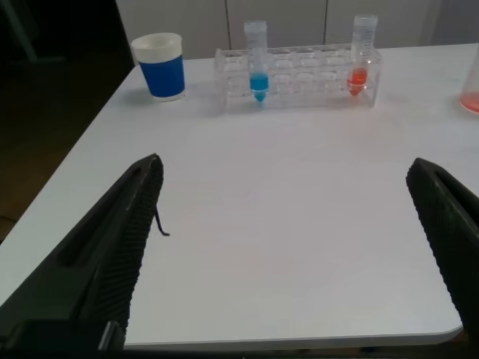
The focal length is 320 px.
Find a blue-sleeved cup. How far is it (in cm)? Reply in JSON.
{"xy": [168, 61], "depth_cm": 49.4}
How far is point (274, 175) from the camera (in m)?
0.380
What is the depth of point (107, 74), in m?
2.621
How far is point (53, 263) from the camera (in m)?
0.070
